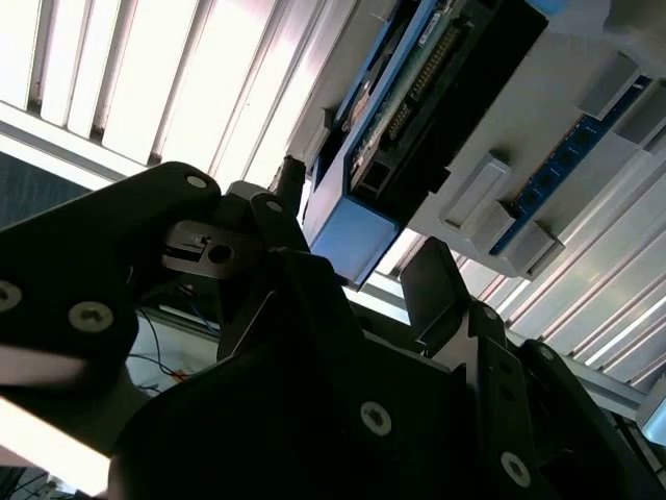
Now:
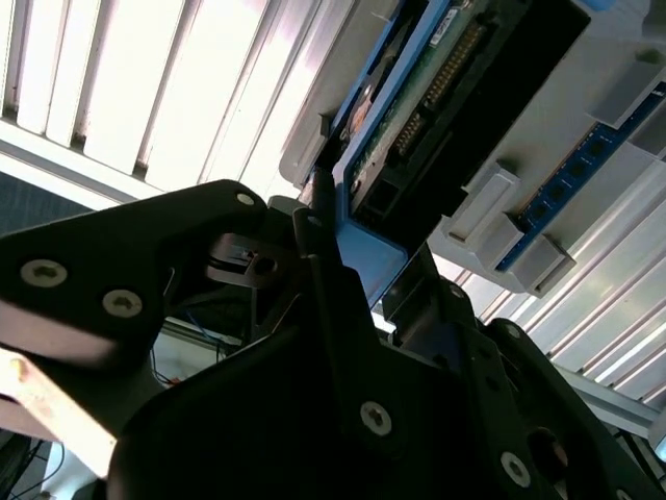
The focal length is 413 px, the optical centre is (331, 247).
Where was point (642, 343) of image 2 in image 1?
[630, 327]
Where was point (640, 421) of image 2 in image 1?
[628, 403]
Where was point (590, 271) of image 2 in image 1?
[579, 257]
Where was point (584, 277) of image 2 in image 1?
[574, 263]
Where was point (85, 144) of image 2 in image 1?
[103, 136]
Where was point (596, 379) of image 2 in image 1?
[586, 362]
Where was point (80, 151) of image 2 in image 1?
[99, 142]
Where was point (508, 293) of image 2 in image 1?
[502, 277]
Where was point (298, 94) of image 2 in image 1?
[303, 88]
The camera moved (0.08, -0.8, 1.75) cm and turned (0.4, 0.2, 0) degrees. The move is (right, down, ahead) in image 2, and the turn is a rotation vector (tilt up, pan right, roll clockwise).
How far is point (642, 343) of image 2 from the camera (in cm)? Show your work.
Match in image 1: (630, 327)
Lens distortion: small
Corrected for the turn = (630, 327) rotated by (-0.4, -0.2, 0) degrees = (628, 330)
Disparity in x = 628 - 642 = -14 px
Pixels from centre = 628 - 331 = 297 px
Depth = (focal length × move right - pixels from centre × move ahead) / disparity = (413 × 0.08 - 297 × 1.75) / (-14) = (33.04 - 519.75) / (-14) = -486.71 / (-14) = 34.8 cm
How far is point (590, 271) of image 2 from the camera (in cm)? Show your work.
Match in image 1: (579, 257)
Lens distortion: small
Corrected for the turn = (579, 257) rotated by (-0.4, -0.2, 0) degrees = (577, 260)
Disparity in x = 577 - 590 = -13 px
Pixels from centre = 577 - 331 = 246 px
Depth = (focal length × move right - pixels from centre × move ahead) / disparity = (413 × 0.08 - 246 × 1.75) / (-13) = (33.04 - 430.5) / (-13) = -397.46 / (-13) = 30.6 cm
